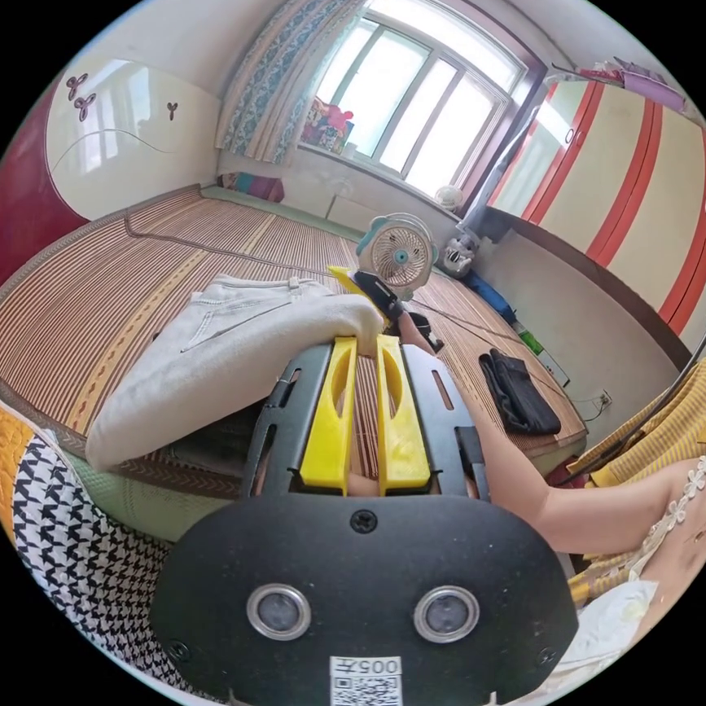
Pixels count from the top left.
Of the pair point (x=493, y=210) and point (x=344, y=253), the one farther out is point (x=493, y=210).
For point (x=533, y=279) versus point (x=239, y=261), the deeper object is point (x=533, y=279).
The z-distance from the camera to point (x=525, y=339) is 1.6 m.
Measured from the camera, point (x=379, y=186) is 1.6 m away.
As far as I can tell, point (x=494, y=179) is 1.3 m from the camera.
